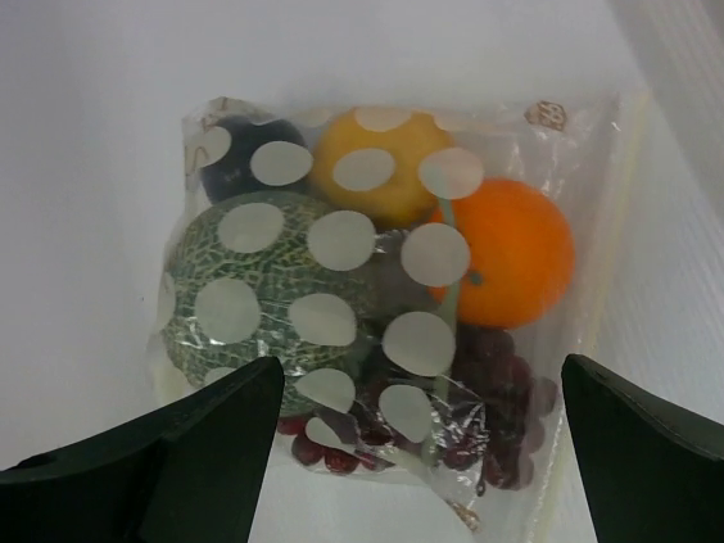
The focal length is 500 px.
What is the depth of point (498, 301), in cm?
23.3
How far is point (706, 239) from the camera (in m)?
0.26
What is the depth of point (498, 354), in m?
0.23
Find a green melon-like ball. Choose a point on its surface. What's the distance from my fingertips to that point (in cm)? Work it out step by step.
Where the fingertips would meet: pixel (420, 369), depth: about 14.9 cm
Green melon-like ball: pixel (261, 288), depth: about 21.3 cm
Forward = object depth - fingertip depth = 21.3 - 14.9 = 6.4 cm
Right of the fingertips: about -6.7 cm
Down from the fingertips: about -2.6 cm
Straight-line distance = sqrt(forward^2 + right^2 + down^2) = sqrt(6.4^2 + (-6.7)^2 + (-2.6)^2) = 9.6 cm
